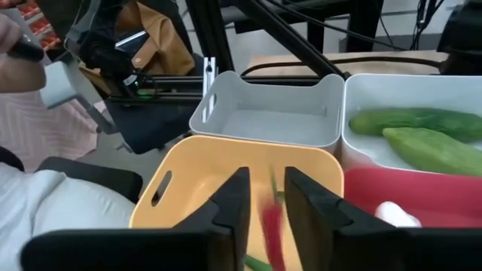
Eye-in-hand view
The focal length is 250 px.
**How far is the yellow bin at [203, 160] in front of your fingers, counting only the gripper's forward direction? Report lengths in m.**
0.207 m

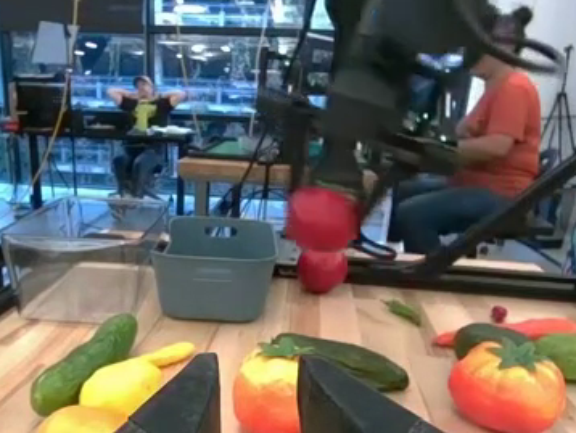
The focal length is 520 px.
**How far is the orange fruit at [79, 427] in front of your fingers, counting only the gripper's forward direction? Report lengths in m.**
0.171 m

